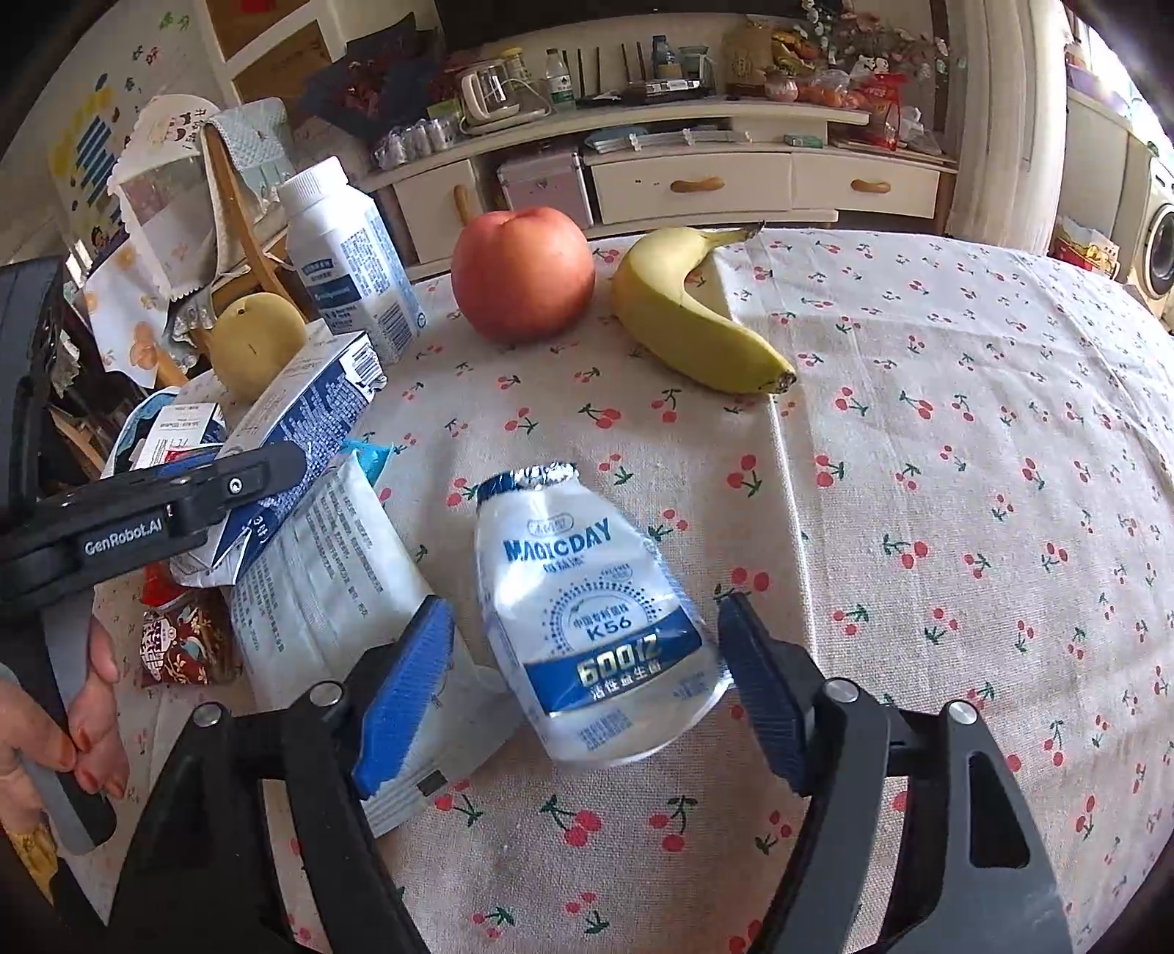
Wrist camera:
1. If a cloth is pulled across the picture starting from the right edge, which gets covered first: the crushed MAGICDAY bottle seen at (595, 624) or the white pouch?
The crushed MAGICDAY bottle
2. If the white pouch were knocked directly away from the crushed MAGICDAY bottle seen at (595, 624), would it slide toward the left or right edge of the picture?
Left
